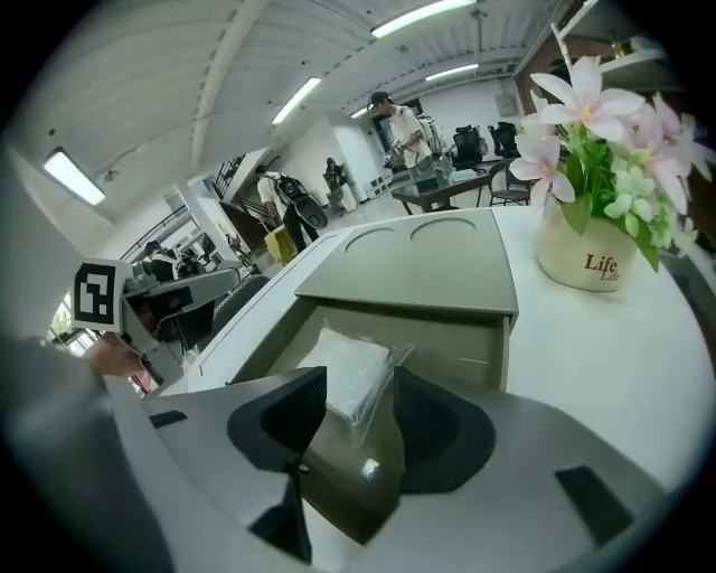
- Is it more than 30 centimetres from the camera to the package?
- nope
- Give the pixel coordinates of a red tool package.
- can't see any red tool package
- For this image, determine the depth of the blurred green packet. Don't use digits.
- not in view
